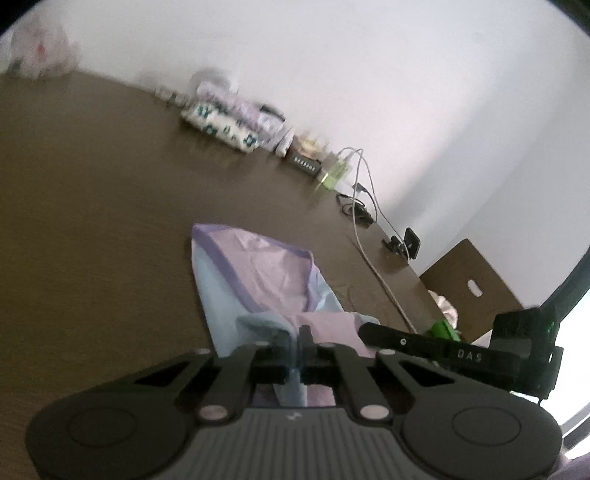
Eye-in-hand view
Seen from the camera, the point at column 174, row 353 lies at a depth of 15.3 cm.
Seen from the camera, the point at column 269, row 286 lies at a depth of 25.1 cm.
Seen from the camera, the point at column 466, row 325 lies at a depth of 85.0 cm.
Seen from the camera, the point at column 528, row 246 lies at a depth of 94.7 cm.
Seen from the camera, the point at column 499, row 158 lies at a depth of 100.2 cm.
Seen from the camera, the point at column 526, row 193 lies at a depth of 97.8 cm.
